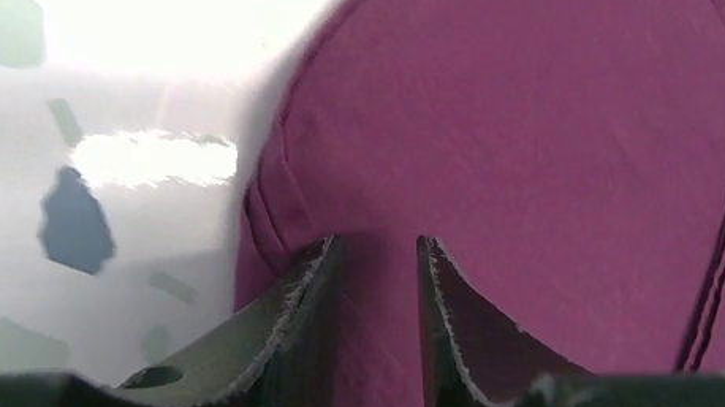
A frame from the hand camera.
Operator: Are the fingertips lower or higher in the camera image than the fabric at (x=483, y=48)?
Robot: Lower.
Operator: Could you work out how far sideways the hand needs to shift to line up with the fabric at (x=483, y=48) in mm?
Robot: 29 millimeters to the right.
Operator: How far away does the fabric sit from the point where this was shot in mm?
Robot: 177 millimeters.
